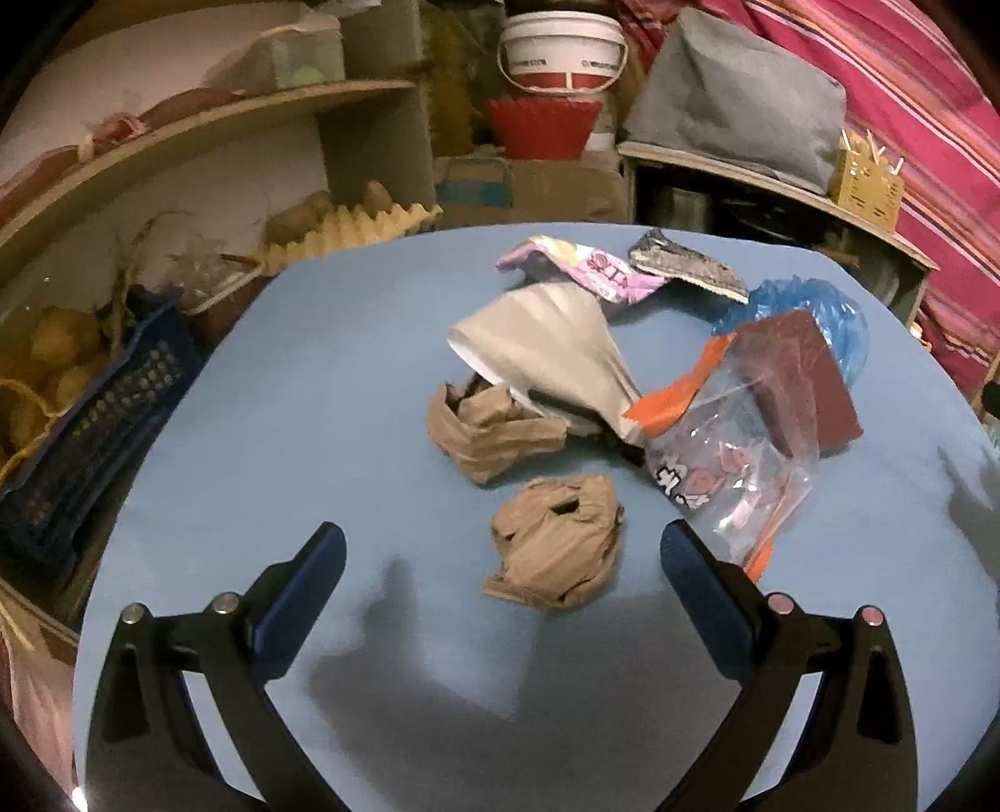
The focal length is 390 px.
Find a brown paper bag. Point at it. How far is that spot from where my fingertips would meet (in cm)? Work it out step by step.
Where the fingertips would meet: at (499, 511), depth ≈ 13.1 cm
Brown paper bag: at (477, 424), depth ≈ 13.7 cm
Ahead = object depth - fingertip depth = 13.7 - 13.1 = 0.6 cm
Right of the fingertips ≈ -0.8 cm
Down from the fingertips ≈ -3.0 cm
Total distance = √(ahead² + right² + down²) = √(0.6² + (-0.8)² + (-3.0)²) = 3.2 cm
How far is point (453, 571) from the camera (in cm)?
13.6
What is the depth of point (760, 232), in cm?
60.9
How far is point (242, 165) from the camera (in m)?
0.466
